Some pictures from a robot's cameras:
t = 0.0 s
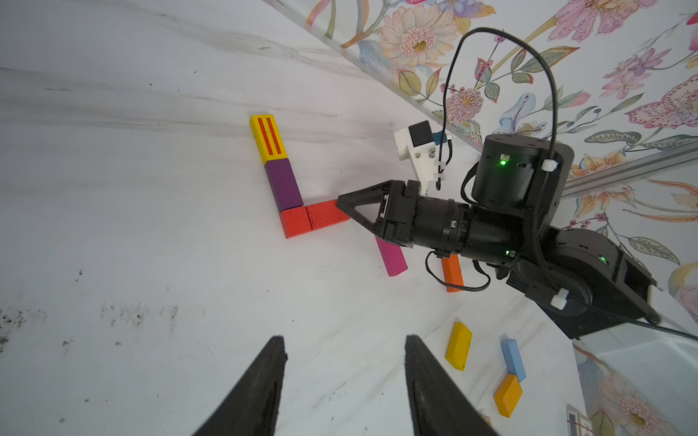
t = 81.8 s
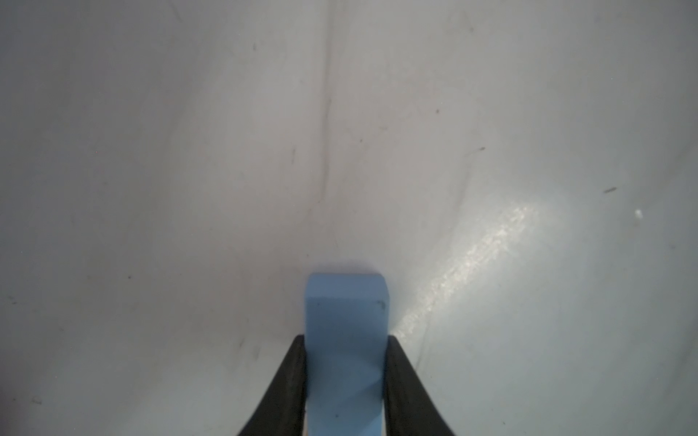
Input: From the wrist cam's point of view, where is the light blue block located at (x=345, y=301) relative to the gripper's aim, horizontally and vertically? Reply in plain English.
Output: Shift it 0 millimeters to the left and 26 millimeters up.
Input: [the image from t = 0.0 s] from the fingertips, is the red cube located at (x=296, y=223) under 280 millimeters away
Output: Yes.
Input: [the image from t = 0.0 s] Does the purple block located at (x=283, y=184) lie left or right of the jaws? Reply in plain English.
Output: Left, I think.
